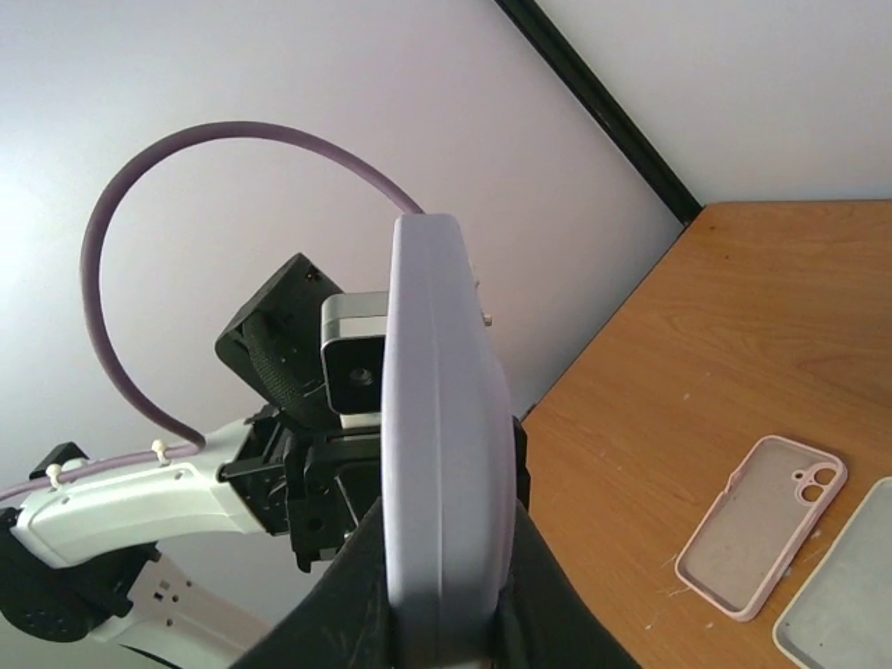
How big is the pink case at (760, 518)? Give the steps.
True size: about 15.4 cm
Opposite edges: (707, 599), (809, 446)
Size in the image = sqrt((809 - 707)^2 + (599 - 446)^2) = 184 px
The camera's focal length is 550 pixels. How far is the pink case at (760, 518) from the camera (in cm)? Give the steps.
Depth = focal length * true size / size in the image = 550 * 15.4 / 184 = 46.0 cm
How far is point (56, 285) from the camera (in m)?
0.669
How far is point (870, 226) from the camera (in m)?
0.559
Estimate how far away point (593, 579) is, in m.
0.535
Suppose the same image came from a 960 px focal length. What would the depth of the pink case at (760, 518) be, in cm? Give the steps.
Depth = focal length * true size / size in the image = 960 * 15.4 / 184 = 80.3 cm
